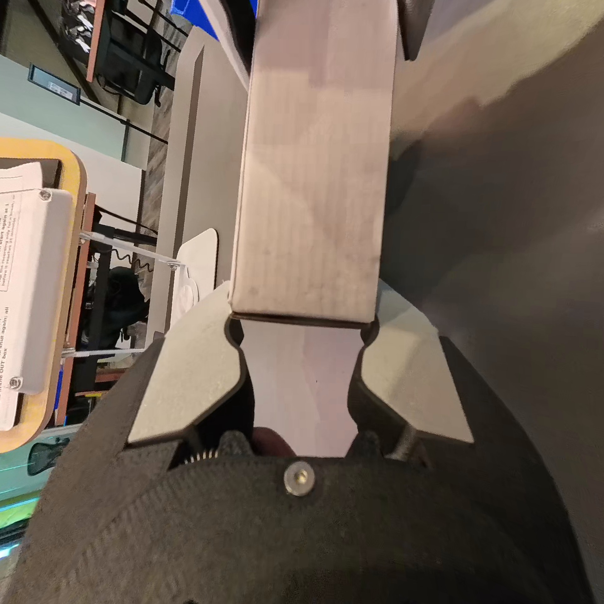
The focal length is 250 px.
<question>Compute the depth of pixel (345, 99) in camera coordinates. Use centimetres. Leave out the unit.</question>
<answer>8.6</answer>
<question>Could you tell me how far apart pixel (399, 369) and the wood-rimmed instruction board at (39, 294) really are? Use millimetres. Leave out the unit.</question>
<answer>346</answer>
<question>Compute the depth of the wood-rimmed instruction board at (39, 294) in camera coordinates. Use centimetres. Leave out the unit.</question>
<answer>25.6</answer>
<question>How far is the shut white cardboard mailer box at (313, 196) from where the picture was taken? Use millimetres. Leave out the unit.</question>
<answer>86</answer>
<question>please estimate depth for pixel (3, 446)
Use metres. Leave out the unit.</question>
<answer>0.257</answer>
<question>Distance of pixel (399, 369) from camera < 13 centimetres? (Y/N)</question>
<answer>Y.</answer>
